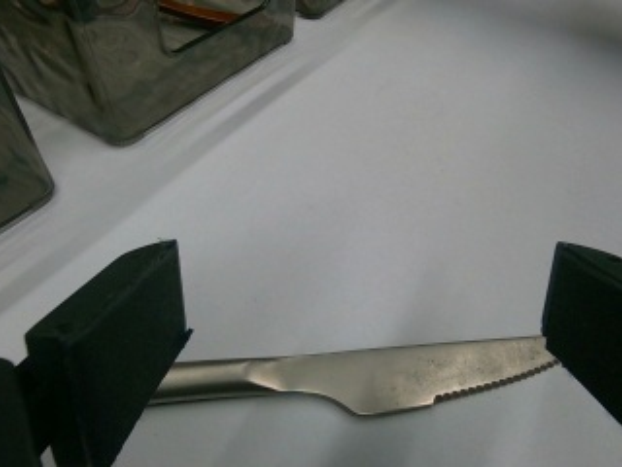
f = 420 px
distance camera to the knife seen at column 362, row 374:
5.4 inches.
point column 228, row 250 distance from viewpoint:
6.6 inches.
